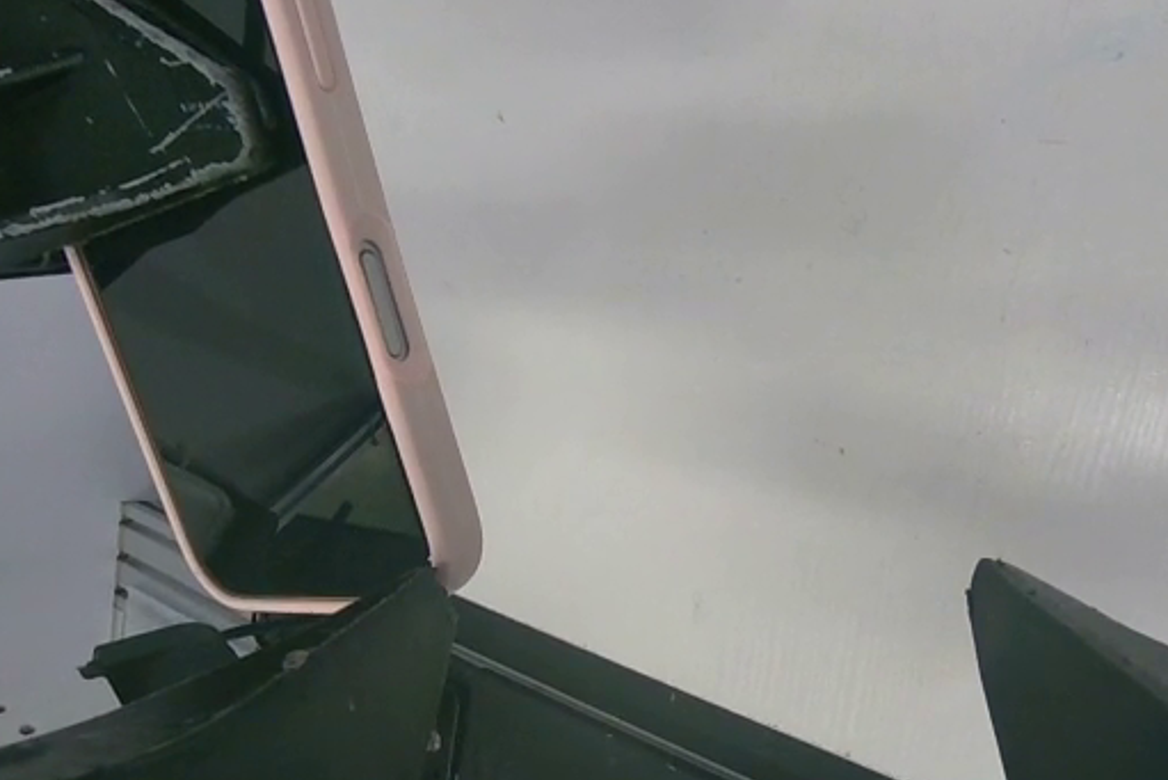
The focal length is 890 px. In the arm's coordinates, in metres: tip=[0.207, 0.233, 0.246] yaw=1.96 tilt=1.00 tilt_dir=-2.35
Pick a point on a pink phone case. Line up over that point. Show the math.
Pink phone case: at (337, 110)
Going straight down, the gripper lands at: (1031, 524)
Offset right in the picture ~ -0.036 m
Offset up in the picture ~ 0.072 m
Picture right, in the arm's axes = (cos(yaw), sin(yaw)) = (cos(1.96), sin(1.96)) = (-0.379, 0.925)
Picture up, in the arm's axes = (-sin(yaw), cos(yaw)) = (-0.925, -0.379)
Move = offset right * picture right + offset up * picture up = -0.036 * (-0.379, 0.925) + 0.072 * (-0.925, -0.379) = (-0.053, -0.061) m
Target = tip + move = (0.207, 0.233) + (-0.053, -0.061) = (0.154, 0.172) m
Distance to move = sqrt((-0.053)**2 + (-0.061)**2) = 0.081 m
Lined up already (within 0.02 m)? 0.081 >= 0.02, so no
